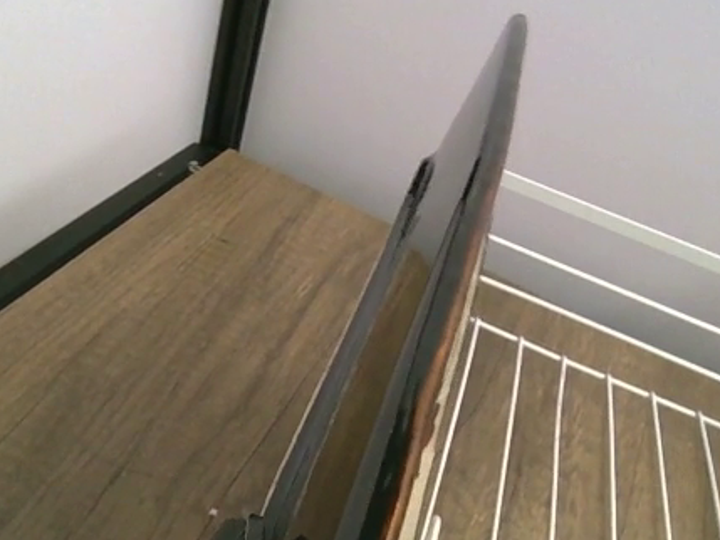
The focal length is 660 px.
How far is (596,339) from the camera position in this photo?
498 millimetres

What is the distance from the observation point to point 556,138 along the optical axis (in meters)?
0.52

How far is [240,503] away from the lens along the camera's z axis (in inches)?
12.07

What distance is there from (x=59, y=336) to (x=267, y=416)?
0.12m

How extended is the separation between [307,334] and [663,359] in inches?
10.87

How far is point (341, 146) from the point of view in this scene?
582 mm

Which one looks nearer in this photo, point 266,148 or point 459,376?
point 459,376

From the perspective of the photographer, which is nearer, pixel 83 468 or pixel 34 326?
pixel 83 468

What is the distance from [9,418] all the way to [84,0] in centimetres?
24.0

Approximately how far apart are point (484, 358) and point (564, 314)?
99 mm

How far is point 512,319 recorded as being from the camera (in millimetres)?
488

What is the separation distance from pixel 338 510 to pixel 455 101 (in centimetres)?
48.9

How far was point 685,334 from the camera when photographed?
1.828 ft

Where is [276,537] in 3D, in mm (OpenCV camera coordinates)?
(-11, 35, 83)

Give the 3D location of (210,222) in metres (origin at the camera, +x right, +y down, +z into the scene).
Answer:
(-0.108, -0.034, 0.471)

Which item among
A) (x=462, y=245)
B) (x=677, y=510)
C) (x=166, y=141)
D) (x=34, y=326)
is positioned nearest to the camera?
(x=462, y=245)

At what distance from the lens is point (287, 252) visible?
0.47 metres

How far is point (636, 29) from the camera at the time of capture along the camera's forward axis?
0.47 m

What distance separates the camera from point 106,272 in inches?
15.72

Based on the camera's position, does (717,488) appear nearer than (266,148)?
Yes

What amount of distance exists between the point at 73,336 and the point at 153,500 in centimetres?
11.3

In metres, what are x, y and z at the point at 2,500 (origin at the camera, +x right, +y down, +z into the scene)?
(-0.158, 0.102, 0.270)

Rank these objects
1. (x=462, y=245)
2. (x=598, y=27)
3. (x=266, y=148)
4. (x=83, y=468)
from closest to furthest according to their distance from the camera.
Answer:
(x=462, y=245)
(x=83, y=468)
(x=598, y=27)
(x=266, y=148)
